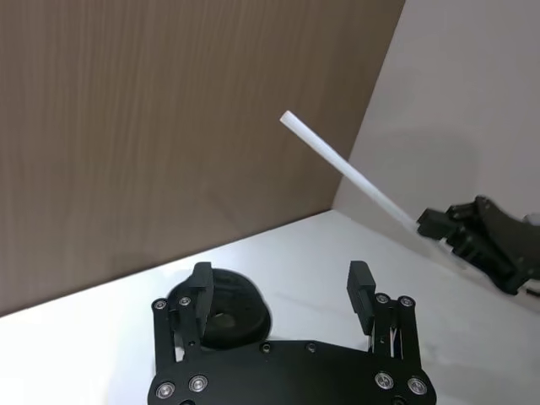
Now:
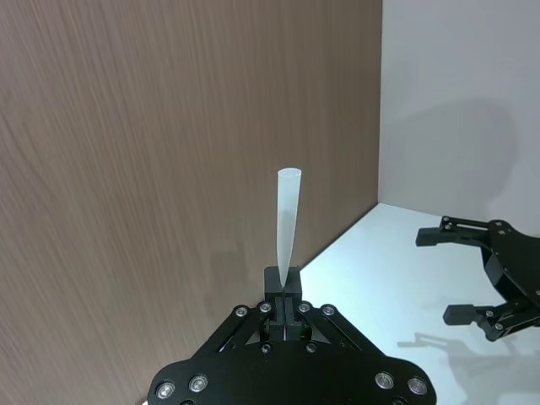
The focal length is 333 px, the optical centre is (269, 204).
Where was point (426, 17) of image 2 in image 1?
[452, 16]
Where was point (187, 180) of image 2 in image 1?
[188, 68]
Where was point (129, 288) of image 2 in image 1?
[90, 159]
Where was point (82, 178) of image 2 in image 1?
out of view
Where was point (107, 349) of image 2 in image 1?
[43, 221]
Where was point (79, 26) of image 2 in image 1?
out of view
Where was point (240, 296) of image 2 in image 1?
[202, 230]
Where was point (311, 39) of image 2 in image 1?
out of view
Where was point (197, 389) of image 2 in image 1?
on the gripper
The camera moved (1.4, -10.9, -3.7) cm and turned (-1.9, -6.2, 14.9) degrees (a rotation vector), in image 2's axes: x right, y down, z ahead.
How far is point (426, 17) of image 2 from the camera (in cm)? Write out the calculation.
In image 1: (452, 16)
Lens distortion: small
Without the rotation = (452, 16) rotated by (1.9, 6.2, -14.9) degrees = (444, -60)
Shift in y = -60 - 17 = -77 px
Pixels from centre = -60 - 204 = -264 px
Depth = (focal length * move down - pixels from centre * move ahead) / shift = (333 * (-10.9) - (-264) * (-3.7)) / (-77) = (-3629.7 - 976.8) / (-77) = -4606.5 / (-77) = 59.8 cm
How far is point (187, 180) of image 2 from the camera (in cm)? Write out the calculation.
In image 1: (188, 68)
Lens distortion: small
Without the rotation = (188, 68) rotated by (1.9, 6.2, -14.9) degrees = (191, 79)
Shift in y = 79 - 180 = -101 px
Pixels from centre = 79 - 204 = -125 px
Depth = (focal length * move down - pixels from centre * move ahead) / shift = (333 * (-10.9) - (-125) * (-3.7)) / (-101) = (-3629.7 - 462.5) / (-101) = -4092.2 / (-101) = 40.5 cm
